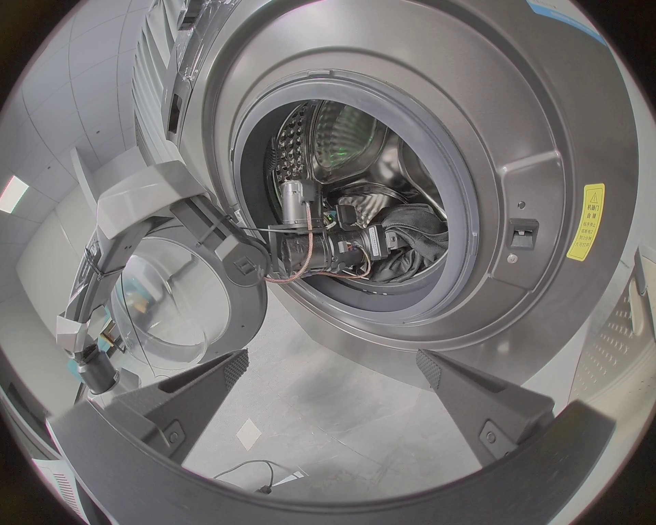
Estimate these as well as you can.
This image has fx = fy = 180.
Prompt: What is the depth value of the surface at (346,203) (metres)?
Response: 0.530 m

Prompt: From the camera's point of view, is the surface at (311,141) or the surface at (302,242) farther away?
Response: the surface at (311,141)

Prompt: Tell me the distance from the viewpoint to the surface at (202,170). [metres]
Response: 0.273 m

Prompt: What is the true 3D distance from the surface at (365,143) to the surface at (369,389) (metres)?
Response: 0.653 m

